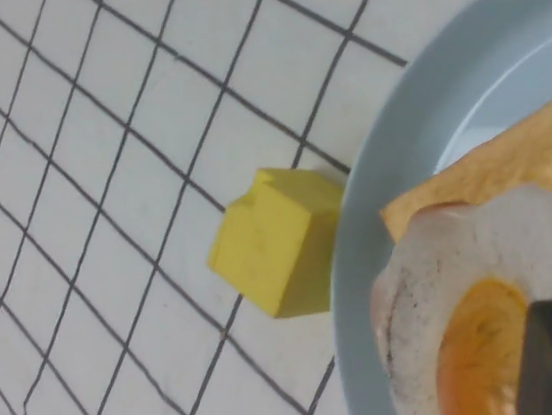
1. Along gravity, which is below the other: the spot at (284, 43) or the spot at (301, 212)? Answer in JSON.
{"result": "spot at (284, 43)"}
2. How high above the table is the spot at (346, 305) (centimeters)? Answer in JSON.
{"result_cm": 1.7}
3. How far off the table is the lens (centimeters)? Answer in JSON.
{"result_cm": 21.5}
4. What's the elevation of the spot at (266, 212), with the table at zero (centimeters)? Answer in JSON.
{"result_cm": 3.5}
